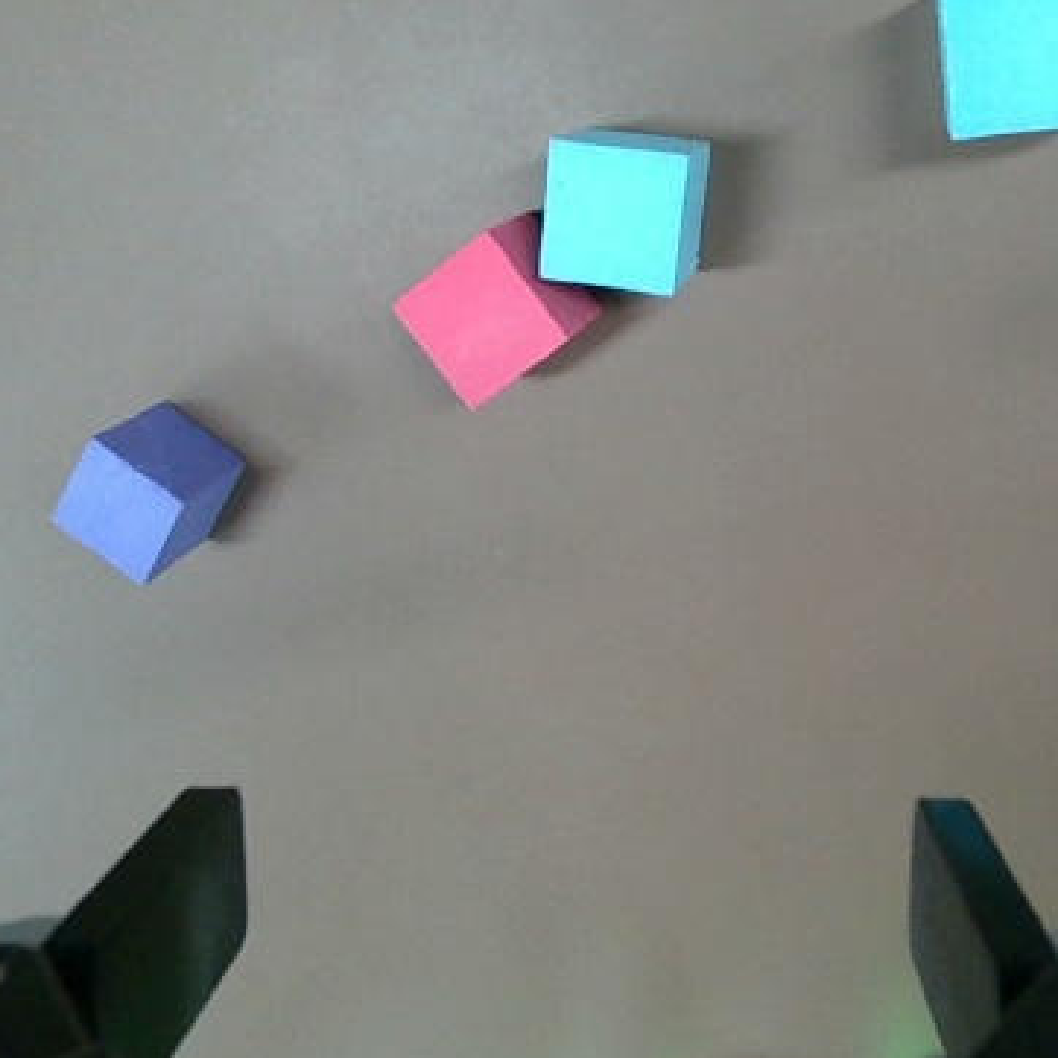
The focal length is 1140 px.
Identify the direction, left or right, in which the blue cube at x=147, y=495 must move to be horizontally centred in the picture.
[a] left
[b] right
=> b
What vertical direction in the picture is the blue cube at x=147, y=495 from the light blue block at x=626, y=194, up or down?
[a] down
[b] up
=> a
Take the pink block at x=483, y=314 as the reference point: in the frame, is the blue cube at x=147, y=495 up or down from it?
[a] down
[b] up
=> a
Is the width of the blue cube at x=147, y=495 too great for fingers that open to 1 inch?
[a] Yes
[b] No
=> a
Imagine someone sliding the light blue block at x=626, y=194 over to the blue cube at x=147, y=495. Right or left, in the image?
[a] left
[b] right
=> a
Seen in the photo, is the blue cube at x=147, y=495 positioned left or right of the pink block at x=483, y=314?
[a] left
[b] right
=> a
